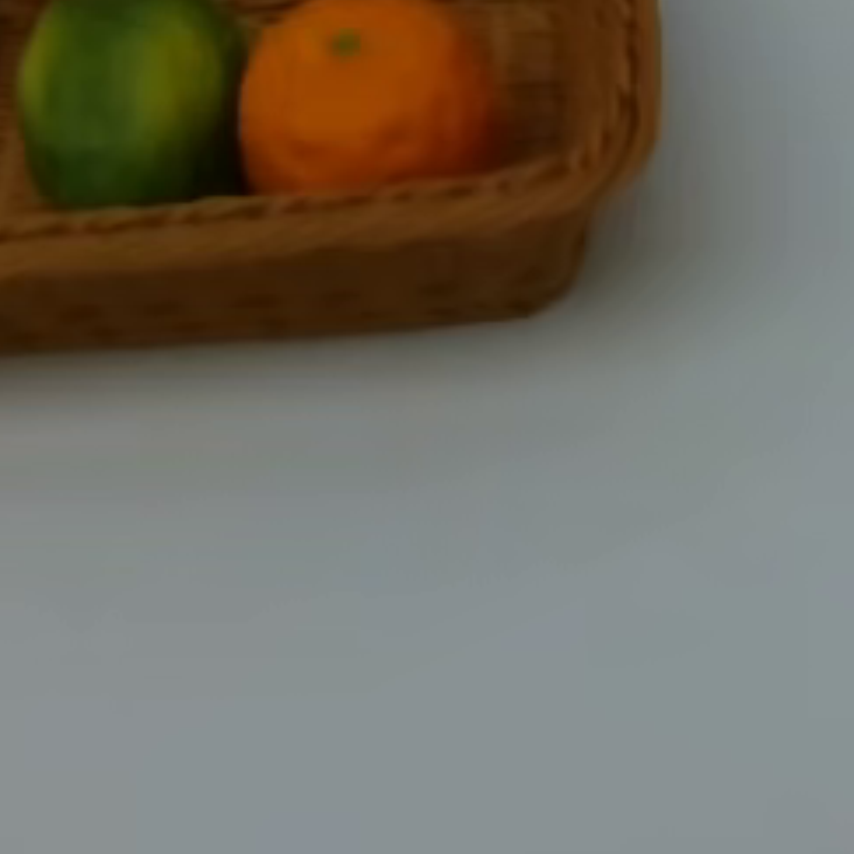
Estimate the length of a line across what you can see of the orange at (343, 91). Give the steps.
Physical size ≈ 6.8 cm
Opposite edges: (243, 91), (495, 91)
Apparent size = 495 - 243 = 252 px
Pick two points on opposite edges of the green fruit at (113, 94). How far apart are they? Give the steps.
Physical size ≈ 5.9 cm
Opposite edges: (18, 101), (234, 86)
Apparent size = √((234 - 18)² + (101 - 86)²) = 217 px
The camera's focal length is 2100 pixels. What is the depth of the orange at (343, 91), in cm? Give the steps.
Distance from the camera = focal length × physical size / apparent size = 2100 × 6.8 / 252 = 56.7 cm
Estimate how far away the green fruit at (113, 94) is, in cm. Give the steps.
Distance from the camera = focal length × physical size / apparent size = 2100 × 5.9 / 217 = 57.1 cm
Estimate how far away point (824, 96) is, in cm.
64.4
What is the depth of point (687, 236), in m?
0.606
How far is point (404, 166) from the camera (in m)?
0.558
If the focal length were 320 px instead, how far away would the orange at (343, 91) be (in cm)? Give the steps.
Distance from the camera = focal length × physical size / apparent size = 320 × 6.8 / 252 = 8.6 cm
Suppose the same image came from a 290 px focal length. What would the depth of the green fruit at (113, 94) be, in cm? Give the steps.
Distance from the camera = focal length × physical size / apparent size = 290 × 5.9 / 217 = 7.9 cm
